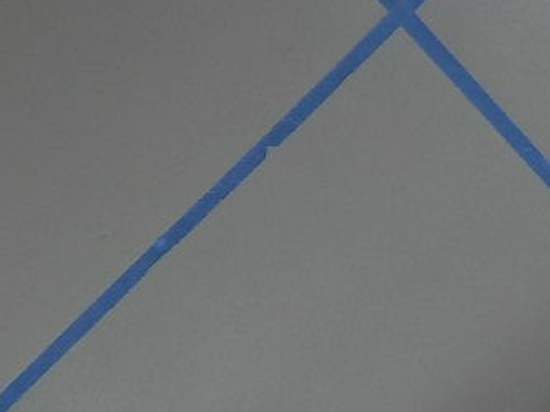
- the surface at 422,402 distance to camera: 483 mm
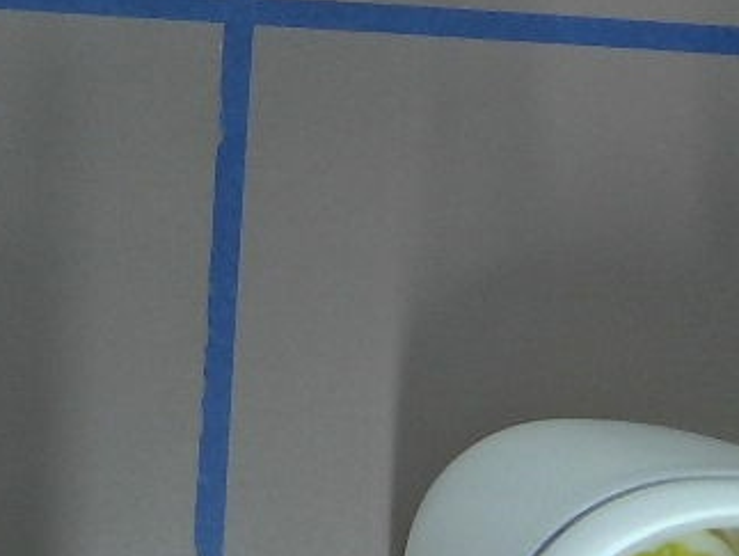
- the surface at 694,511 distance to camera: 232 mm
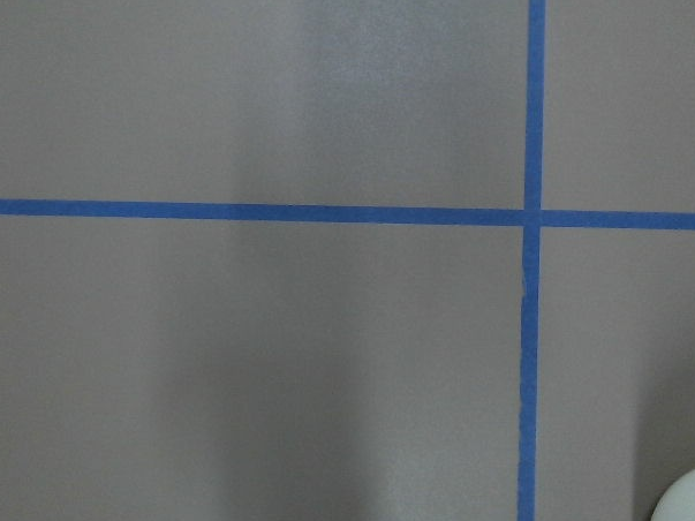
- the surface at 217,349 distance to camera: 325 mm
